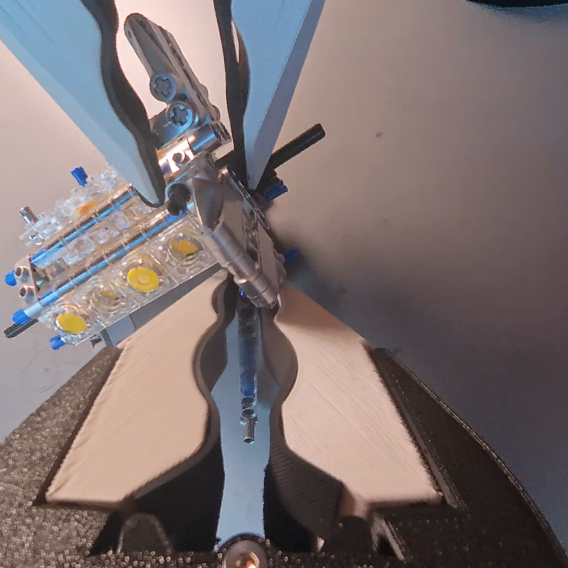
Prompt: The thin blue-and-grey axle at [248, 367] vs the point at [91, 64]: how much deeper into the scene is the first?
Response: Roughly 6.4 centimeters.

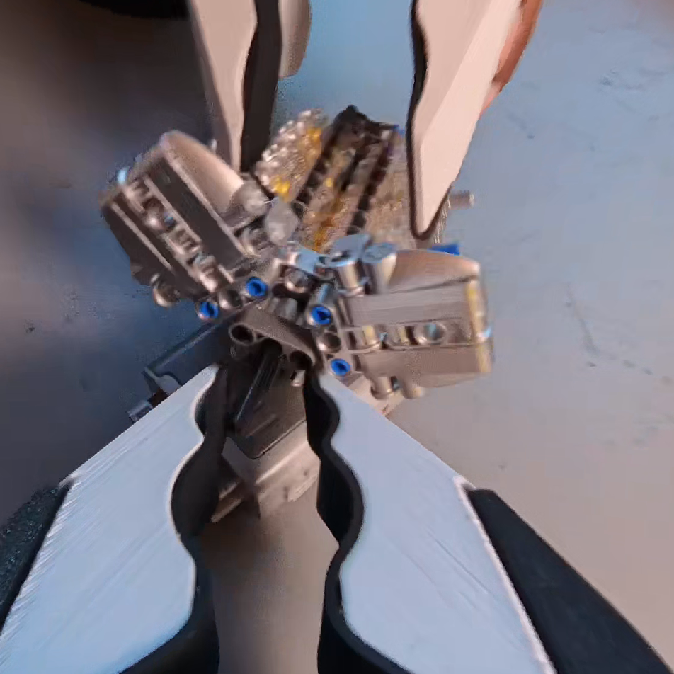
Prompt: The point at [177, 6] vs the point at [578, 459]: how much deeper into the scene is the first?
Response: Roughly 11.1 centimeters.

